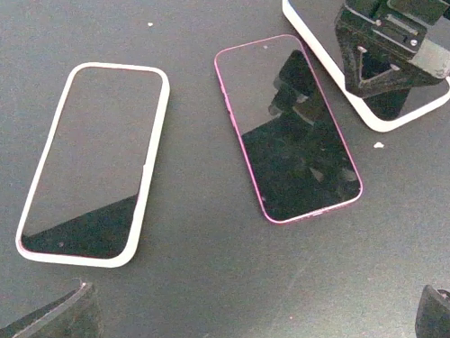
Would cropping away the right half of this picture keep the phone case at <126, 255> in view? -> Yes.
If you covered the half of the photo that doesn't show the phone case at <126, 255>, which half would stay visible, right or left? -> Left.
